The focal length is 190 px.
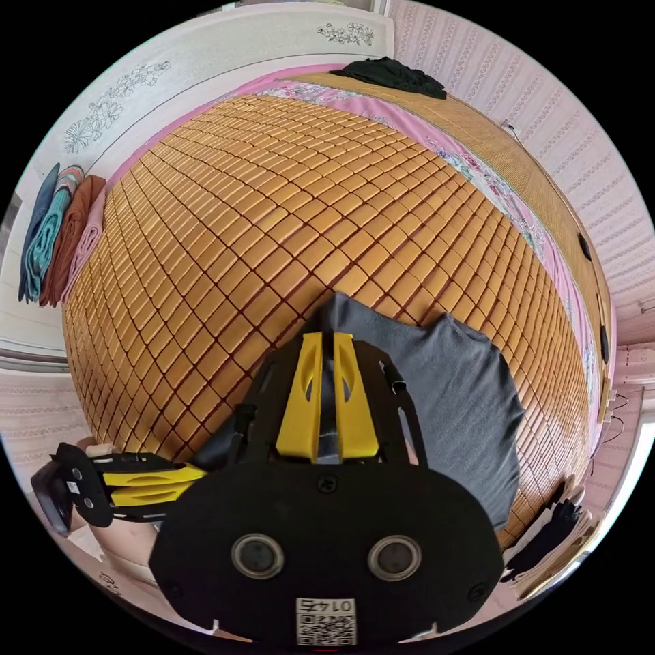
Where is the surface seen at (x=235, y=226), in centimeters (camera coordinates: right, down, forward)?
(-11.2, -13.0, 19.3)

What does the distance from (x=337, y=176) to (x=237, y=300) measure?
0.689 ft

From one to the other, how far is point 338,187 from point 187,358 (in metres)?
0.27

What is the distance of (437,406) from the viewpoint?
7.14 inches

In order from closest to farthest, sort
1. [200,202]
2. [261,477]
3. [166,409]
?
[261,477], [166,409], [200,202]

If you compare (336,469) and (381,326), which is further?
(381,326)

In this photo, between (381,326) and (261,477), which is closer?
(261,477)

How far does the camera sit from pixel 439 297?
0.20 meters

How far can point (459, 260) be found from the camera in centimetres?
20.4

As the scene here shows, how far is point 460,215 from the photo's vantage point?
0.708 feet

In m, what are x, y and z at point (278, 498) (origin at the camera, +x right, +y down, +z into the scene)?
(-0.014, 0.044, 0.040)

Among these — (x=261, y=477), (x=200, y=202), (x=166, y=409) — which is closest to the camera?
(x=261, y=477)

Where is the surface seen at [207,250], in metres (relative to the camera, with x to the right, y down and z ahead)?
(-0.145, -0.101, 0.189)

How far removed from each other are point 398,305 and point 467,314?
9.6cm

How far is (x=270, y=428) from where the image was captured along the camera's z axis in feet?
0.21

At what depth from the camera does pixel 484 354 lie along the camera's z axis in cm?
18.6

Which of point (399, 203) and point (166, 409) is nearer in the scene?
point (166, 409)

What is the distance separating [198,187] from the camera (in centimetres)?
20.1

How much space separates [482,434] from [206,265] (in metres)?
0.40

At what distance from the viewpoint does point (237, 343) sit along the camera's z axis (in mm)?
179

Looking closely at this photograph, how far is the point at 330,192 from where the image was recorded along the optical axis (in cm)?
20.3

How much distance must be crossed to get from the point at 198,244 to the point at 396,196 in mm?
265

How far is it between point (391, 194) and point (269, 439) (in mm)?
290
